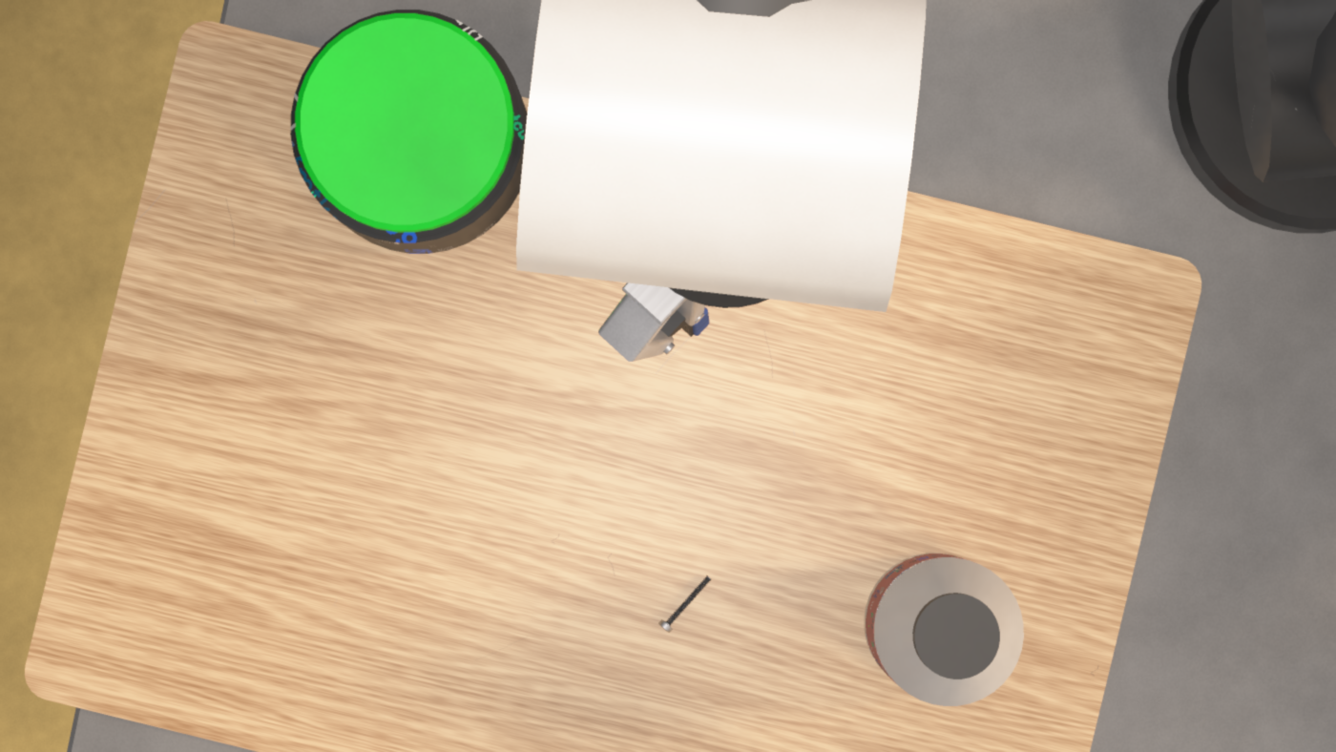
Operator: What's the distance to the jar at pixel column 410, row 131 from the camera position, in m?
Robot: 1.51
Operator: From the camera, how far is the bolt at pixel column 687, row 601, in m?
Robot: 1.60
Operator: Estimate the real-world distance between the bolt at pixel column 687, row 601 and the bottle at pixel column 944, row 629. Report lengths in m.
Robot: 0.16
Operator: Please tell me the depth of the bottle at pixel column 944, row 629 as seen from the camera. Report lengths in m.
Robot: 1.48
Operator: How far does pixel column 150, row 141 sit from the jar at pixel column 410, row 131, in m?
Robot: 1.08
